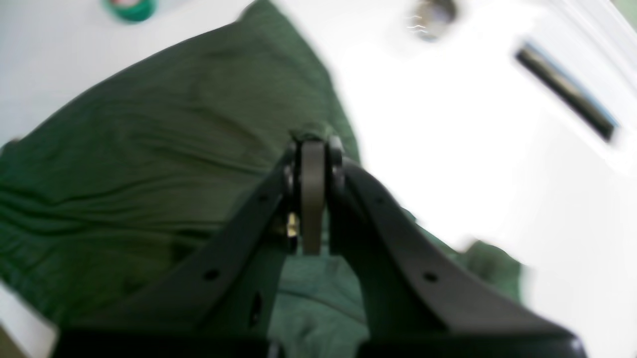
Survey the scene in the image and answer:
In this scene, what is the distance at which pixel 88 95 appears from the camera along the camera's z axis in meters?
0.294

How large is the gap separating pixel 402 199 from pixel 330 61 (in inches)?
7.57

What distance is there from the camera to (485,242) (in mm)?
334

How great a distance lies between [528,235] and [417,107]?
0.215 meters

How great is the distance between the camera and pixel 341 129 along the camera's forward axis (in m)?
0.330

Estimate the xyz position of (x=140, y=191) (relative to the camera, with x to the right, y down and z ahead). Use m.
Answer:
(-0.188, 0.012, 0.286)

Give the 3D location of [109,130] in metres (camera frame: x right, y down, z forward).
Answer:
(-0.226, -0.053, 0.292)

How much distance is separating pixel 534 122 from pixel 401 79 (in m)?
0.198

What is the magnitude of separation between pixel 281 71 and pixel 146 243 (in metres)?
0.243

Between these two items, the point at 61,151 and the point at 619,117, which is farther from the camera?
the point at 619,117

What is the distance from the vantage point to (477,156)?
352 millimetres

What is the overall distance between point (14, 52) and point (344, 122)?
37.2 centimetres

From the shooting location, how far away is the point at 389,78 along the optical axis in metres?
0.351

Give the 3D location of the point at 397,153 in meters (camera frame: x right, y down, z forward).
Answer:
(0.096, -0.031, 0.336)

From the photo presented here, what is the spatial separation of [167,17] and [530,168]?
0.495 m

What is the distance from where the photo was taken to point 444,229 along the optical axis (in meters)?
0.329

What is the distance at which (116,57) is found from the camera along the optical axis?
30.5 centimetres

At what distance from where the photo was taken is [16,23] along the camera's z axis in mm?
294

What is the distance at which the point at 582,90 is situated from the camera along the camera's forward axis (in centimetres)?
39.5
